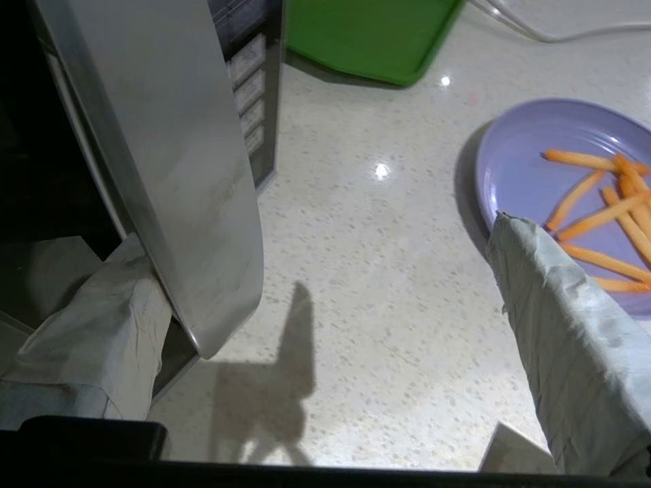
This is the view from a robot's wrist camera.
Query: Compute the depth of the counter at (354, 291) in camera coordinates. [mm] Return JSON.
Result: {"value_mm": 306}
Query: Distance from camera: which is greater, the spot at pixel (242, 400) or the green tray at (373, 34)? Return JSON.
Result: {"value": "green tray at (373, 34)"}
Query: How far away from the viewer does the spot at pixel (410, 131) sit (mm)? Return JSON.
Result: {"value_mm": 379}
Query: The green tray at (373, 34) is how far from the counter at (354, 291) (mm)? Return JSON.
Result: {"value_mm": 266}
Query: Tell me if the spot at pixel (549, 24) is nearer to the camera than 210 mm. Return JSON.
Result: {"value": false}
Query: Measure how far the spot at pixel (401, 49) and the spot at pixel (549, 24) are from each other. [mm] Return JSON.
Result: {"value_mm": 180}
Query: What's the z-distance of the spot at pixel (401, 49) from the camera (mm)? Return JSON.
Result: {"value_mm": 426}
